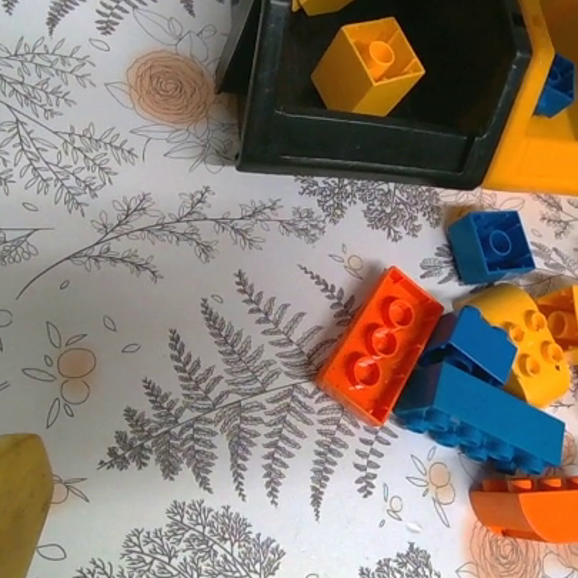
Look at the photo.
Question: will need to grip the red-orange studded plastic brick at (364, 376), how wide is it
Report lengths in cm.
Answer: 3.3

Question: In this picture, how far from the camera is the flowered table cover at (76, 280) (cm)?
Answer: 21.0

